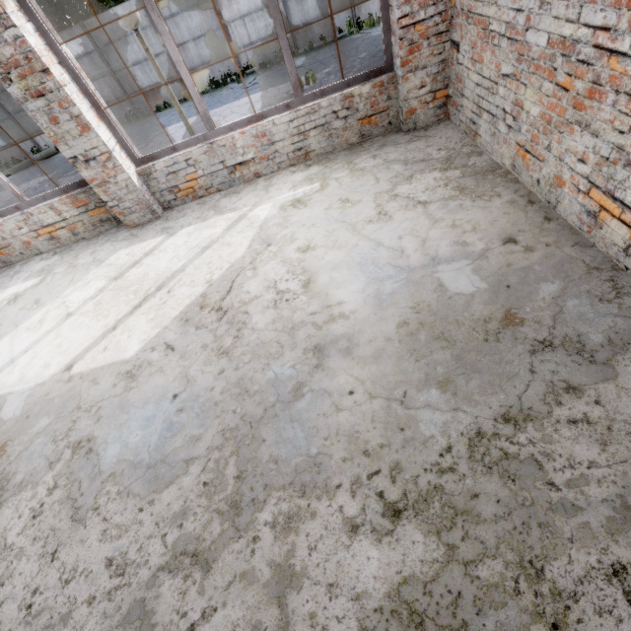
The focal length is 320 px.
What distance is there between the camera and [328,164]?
4590 millimetres

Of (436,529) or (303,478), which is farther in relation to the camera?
(303,478)

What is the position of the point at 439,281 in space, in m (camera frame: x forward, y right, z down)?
(2.69, 1.06, -0.29)

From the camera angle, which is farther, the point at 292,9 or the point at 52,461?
the point at 292,9

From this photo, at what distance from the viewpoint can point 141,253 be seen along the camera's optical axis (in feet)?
14.7

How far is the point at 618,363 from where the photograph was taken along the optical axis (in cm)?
192

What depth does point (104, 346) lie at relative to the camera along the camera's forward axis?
134 inches

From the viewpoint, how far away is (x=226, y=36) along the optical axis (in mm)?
14648

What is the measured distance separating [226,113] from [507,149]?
12037 millimetres

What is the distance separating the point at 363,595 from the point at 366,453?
0.68 m

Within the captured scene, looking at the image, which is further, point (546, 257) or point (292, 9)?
point (292, 9)

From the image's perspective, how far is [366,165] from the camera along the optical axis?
4270 millimetres

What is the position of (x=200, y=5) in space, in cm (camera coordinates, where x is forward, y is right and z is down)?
(1383, -503, -1359)

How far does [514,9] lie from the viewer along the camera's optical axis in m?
2.64

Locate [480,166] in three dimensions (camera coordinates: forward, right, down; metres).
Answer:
(3.54, 1.85, -1.68)

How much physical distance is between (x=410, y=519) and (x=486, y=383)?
0.96 m

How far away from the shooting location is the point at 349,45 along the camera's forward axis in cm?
1338

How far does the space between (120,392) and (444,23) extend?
5320 mm

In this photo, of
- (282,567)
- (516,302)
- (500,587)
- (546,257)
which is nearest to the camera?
(500,587)

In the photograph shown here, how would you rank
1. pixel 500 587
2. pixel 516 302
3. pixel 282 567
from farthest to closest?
pixel 516 302
pixel 282 567
pixel 500 587

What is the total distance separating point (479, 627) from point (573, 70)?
135 inches

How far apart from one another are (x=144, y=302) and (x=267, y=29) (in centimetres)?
1701

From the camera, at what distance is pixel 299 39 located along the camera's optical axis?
1497cm
